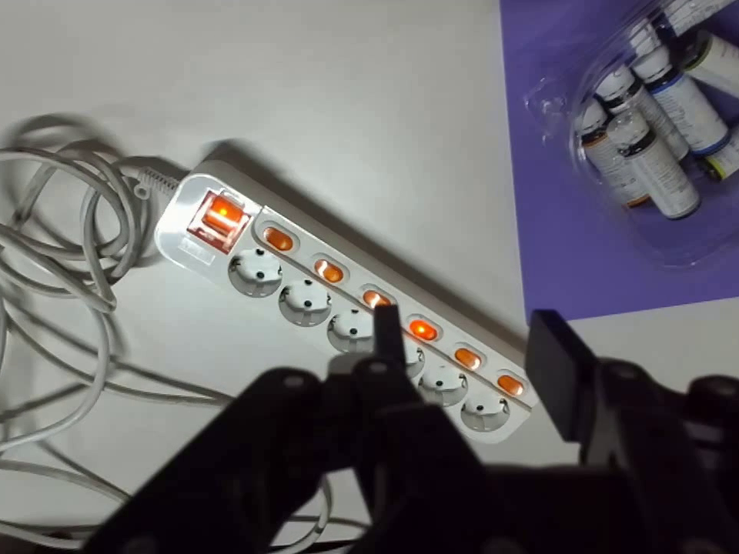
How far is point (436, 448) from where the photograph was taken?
0.09m

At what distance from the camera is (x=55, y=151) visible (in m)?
0.41

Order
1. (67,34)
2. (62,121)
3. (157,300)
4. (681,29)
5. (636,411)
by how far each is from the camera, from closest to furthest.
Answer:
(636,411) → (681,29) → (67,34) → (62,121) → (157,300)

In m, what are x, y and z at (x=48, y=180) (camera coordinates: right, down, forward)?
(-0.238, -0.071, 0.416)

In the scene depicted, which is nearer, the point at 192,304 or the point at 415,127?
the point at 415,127

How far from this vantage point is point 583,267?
0.43 metres

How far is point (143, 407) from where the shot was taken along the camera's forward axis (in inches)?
19.81

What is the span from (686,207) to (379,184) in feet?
0.67

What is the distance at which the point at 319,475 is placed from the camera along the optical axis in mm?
121

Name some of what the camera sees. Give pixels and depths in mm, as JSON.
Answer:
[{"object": "tub", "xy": [733, 216], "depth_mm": 403}, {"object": "sheet", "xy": [563, 265], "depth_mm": 433}, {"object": "adapter", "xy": [338, 298], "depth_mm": 408}]

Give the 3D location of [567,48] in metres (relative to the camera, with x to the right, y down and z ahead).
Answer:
(0.129, -0.149, 0.369)

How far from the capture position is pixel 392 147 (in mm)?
400

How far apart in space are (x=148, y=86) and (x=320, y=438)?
347 mm

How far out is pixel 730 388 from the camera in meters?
0.12

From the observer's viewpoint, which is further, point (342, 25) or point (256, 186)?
point (256, 186)

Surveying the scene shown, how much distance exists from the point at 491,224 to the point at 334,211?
11.7 cm

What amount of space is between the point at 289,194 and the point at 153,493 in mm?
345

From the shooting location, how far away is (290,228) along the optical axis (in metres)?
0.39
